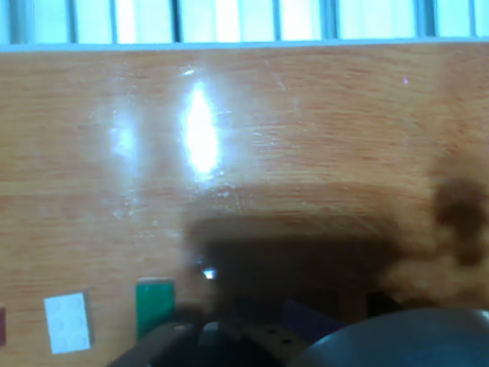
**Question:** Suppose the image is cut down the middle and the two halves trade places. Would the dark green block at (153, 291) then sit in the left-hand half?
**Answer:** No.

**Question:** A person stands in front of the camera, facing it. Which of their hands, right or left, is nearer to the dark green block at (153, 291)?
**Answer:** Right.

**Question:** If the camera were level and pointing due north, would the small pale blue Lego block at (65, 308) be toward the west or east?
**Answer:** West.

